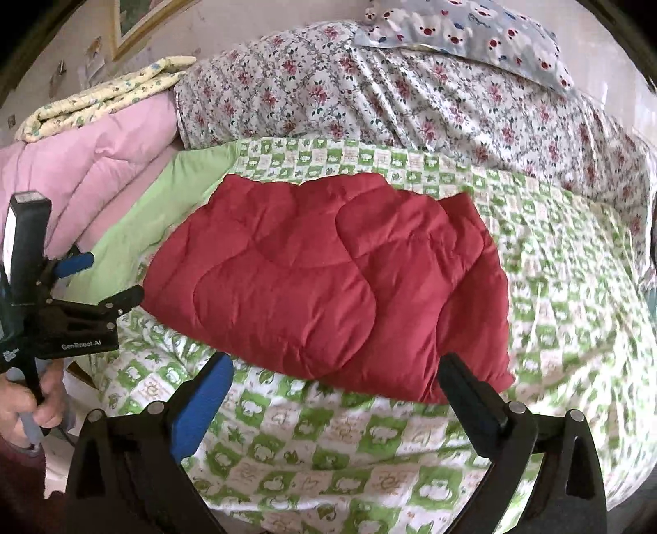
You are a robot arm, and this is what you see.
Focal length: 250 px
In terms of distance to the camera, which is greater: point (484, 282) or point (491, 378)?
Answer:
Point (484, 282).
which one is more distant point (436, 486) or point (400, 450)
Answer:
Point (400, 450).
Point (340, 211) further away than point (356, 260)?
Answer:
Yes.
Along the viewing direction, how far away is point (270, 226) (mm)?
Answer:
325 mm.
